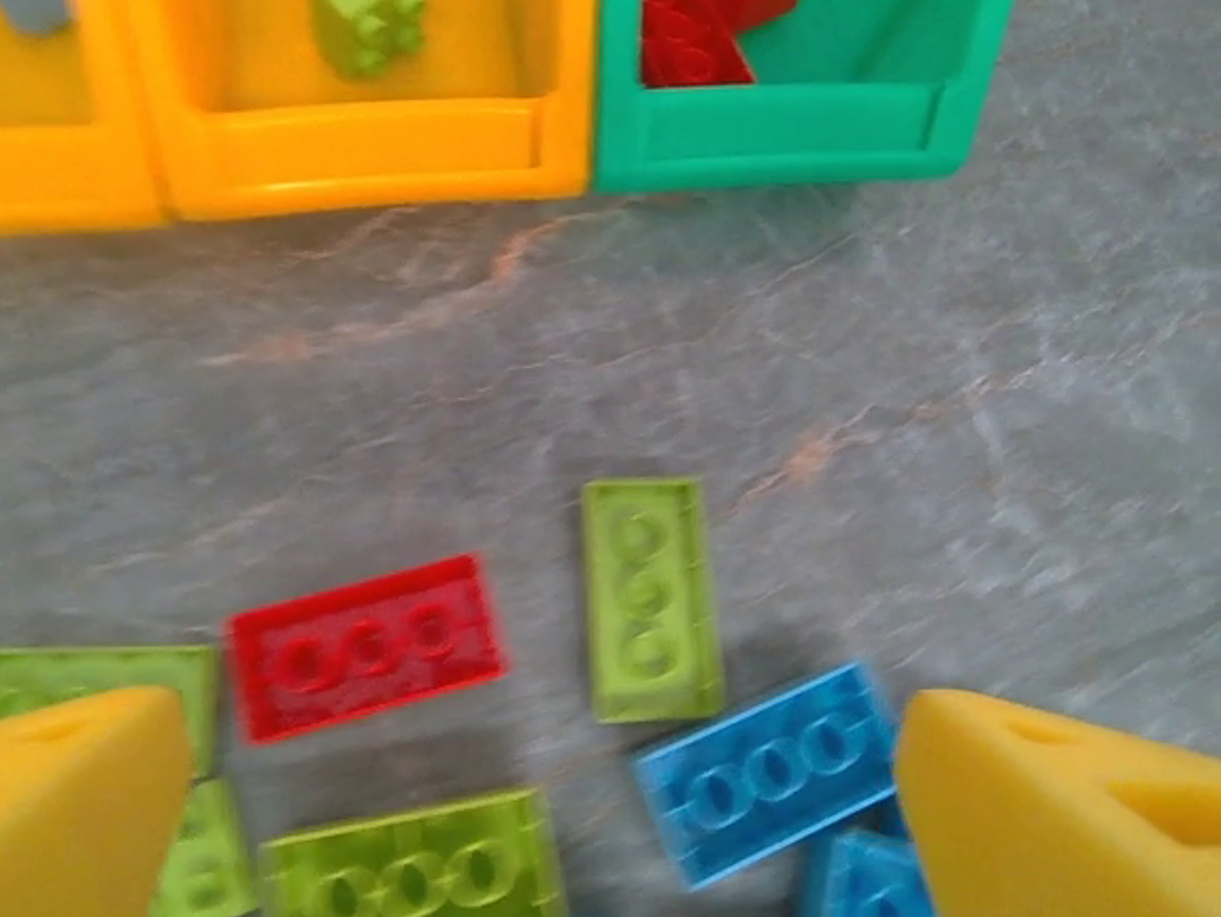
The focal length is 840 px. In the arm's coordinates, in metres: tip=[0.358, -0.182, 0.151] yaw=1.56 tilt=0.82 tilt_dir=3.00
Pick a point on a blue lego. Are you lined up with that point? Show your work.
Blue lego: pixel (775, 773)
Spot straight below the gripper: (477, 729)
Error right in the picture ≈ 0.073 m
Error up in the picture ≈ -0.011 m
Picture right, in the arm's axes = (cos(yaw), sin(yaw)) = (cos(1.56), sin(1.56)) = (0.011, 1.000)
Picture up, in the arm's axes = (-sin(yaw), cos(yaw)) = (-1.000, 0.011)
Move = error right · picture right + error up · picture up = 0.073 · (0.011, 1.000) + (-0.011) · (-1.000, 0.011) = (0.012, 0.073) m
New position = tip + move = (0.358, -0.182) + (0.012, 0.073) = (0.370, -0.109) m
Distance to move = √(0.012² + 0.073²) = 0.074 m
Lined up (within 0.02 m)? 0.074 ≥ 0.02, so no
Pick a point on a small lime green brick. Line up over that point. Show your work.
Small lime green brick: pixel (366, 1)
Spot straight below the gripper: (477, 729)
Error right in the picture ≈ -0.039 m
Error up in the picture ≈ 0.212 m
Picture right, in the arm's axes = (cos(yaw), sin(yaw)) = (cos(1.56), sin(1.56)) = (0.011, 1.000)
Picture up, in the arm's axes = (-sin(yaw), cos(yaw)) = (-1.000, 0.011)
Move = error right · picture right + error up · picture up = -0.039 · (0.011, 1.000) + 0.212 · (-1.000, 0.011) = (-0.212, -0.037) m
New position = tip + move = (0.358, -0.182) + (-0.212, -0.037) = (0.146, -0.219) m
Distance to move = √((-0.212)² + (-0.037)²) = 0.215 m
Lined up already (within 0.02 m)? 0.215 ≥ 0.02, so no
